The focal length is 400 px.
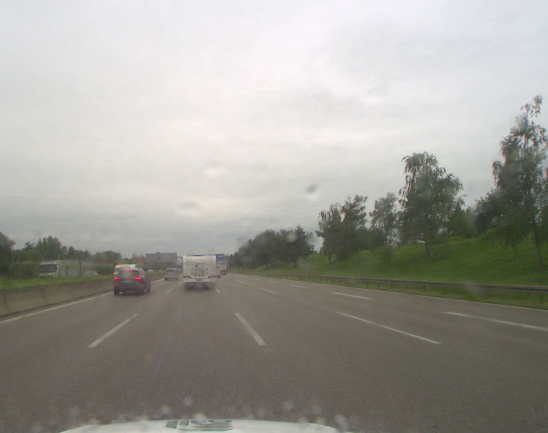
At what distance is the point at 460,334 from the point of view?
10.1 meters

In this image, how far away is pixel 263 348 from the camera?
7.51 meters

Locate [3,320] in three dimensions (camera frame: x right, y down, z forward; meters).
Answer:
(-8.22, 3.09, 10.66)

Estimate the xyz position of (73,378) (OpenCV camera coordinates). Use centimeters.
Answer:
(-283, 224, 504)

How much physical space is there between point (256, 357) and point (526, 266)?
109 feet

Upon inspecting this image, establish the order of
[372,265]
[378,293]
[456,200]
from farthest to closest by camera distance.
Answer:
[372,265]
[456,200]
[378,293]

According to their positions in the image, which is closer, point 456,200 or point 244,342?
point 244,342

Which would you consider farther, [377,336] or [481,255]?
[481,255]

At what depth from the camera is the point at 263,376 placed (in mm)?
5582

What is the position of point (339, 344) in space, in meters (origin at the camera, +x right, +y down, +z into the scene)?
(1.24, 2.55, 8.28)

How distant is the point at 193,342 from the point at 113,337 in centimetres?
186

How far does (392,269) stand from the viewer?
53834mm

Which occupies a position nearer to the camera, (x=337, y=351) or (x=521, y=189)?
(x=337, y=351)

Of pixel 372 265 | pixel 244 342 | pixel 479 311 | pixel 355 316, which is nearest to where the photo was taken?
pixel 244 342

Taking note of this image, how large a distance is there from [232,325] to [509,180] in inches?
1096

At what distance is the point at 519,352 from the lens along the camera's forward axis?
8.04m

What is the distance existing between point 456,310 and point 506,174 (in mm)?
19763

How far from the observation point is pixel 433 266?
46634 millimetres

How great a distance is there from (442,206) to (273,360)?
41944 mm

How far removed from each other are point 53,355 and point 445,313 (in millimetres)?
12390

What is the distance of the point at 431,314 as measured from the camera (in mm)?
14114

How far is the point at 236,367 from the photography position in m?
6.20

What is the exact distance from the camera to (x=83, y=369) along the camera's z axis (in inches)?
219
